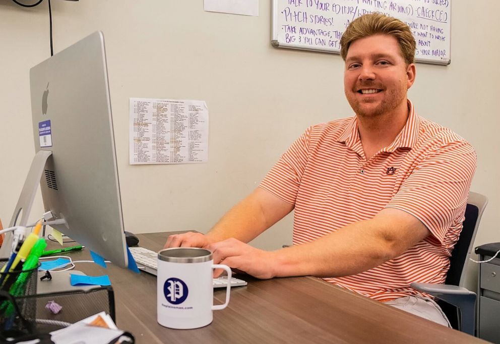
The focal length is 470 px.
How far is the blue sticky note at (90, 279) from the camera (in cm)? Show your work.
Edges: (70, 280), (110, 280)
True span ≈ 6.6 cm
Span in the image = 110 - 70 = 40 px
Depth = focal length × true span / span in the image = 470 × 6.6 / 40 = 77.5 cm
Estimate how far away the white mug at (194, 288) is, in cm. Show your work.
Edges: (193, 247), (193, 329)
True span ≈ 11.8 cm
Span in the image = 329 - 247 = 82 px
Depth = focal length × true span / span in the image = 470 × 11.8 / 82 = 67.6 cm
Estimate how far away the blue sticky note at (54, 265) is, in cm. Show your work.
Edges: (38, 267), (70, 261)
True span ≈ 7.2 cm
Span in the image = √((70 - 38)² + (267 - 261)²) = 33 px
Depth = focal length × true span / span in the image = 470 × 7.2 / 33 = 102.5 cm
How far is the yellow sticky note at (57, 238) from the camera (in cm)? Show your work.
Edges: (53, 228), (62, 245)
True span ≈ 3.9 cm
Span in the image = √((62 - 53)² + (245 - 228)²) = 19 px
Depth = focal length × true span / span in the image = 470 × 3.9 / 19 = 96.5 cm
